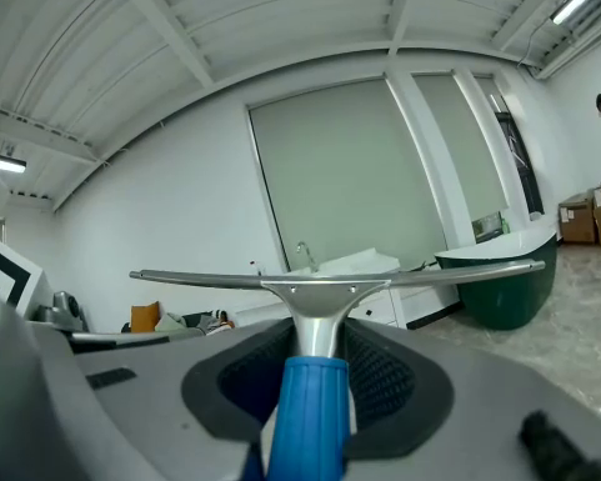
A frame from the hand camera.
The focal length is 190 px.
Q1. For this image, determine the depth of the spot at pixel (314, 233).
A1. Somewhere near 69.4 in.

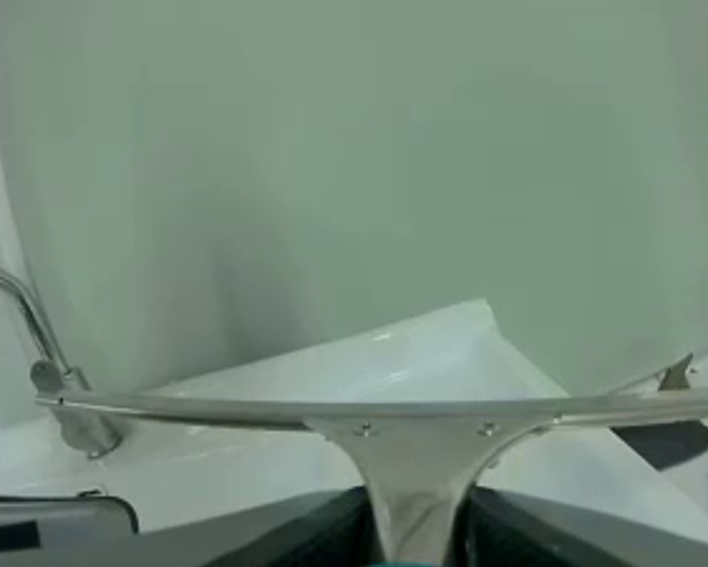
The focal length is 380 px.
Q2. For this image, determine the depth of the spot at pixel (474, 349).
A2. Somewhere near 17.0 in.

